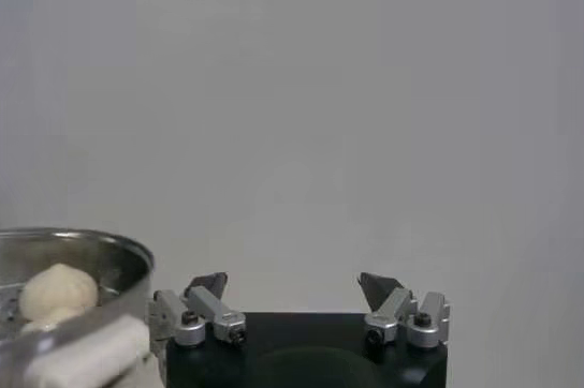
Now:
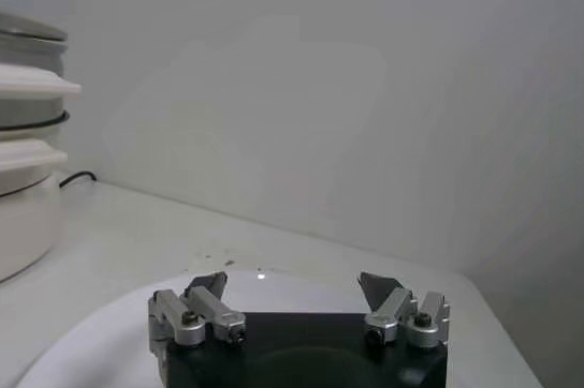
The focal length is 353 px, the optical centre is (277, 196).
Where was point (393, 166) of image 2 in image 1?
[521, 343]
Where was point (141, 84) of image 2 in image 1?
[223, 243]
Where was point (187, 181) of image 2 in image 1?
hidden
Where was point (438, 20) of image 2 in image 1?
[559, 176]
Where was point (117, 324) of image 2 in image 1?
out of view
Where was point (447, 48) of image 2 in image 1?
[577, 206]
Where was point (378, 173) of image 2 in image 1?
[501, 349]
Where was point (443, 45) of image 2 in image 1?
[571, 203]
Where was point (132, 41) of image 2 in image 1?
[215, 203]
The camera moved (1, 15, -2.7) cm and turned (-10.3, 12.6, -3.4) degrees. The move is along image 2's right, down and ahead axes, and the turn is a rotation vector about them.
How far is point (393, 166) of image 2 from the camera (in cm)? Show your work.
In image 1: (521, 343)
Lens distortion: small
With the camera's turn undone = (521, 343) rotated by (10.3, -12.6, 3.4) degrees = (405, 271)
Disparity in y = 271 − 166 = 105 px
Pixels from centre = 271 − 196 = 75 px
Depth = (focal length × move down − pixels from centre × move ahead) ÷ disparity = (353 × 15 − 75 × (-2.7)) ÷ 105 = (5295 − (-202.5)) ÷ 105 = 5497.5 ÷ 105 = 52.4 cm
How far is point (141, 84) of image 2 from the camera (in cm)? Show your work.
In image 1: (223, 243)
Lens distortion: small
With the camera's turn undone = (223, 243) rotated by (10.3, -12.6, 3.4) degrees = (139, 174)
Disparity in y = 174 − 84 = 90 px
Pixels from centre = 174 − 196 = -22 px
Depth = (focal length × move down − pixels from centre × move ahead) ÷ disparity = (353 × 15 − (-22) × (-2.7)) ÷ 90 = (5295 − 59.4) ÷ 90 = 5235.6 ÷ 90 = 58.2 cm
